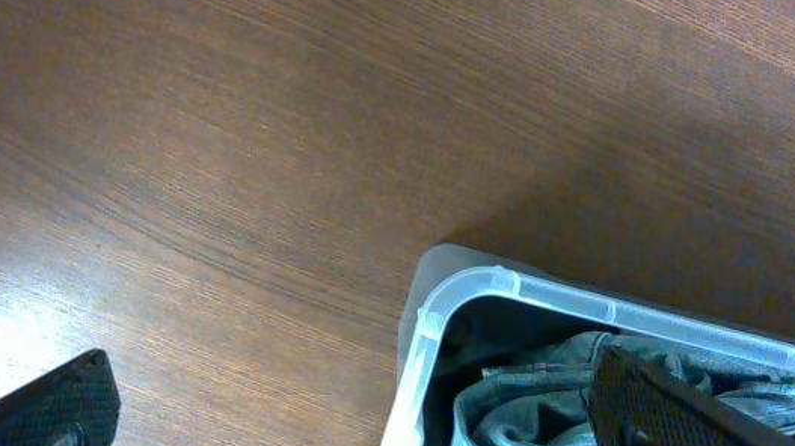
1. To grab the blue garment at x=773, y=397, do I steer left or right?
Right
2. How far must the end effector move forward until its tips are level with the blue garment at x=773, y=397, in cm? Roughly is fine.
7 centimeters
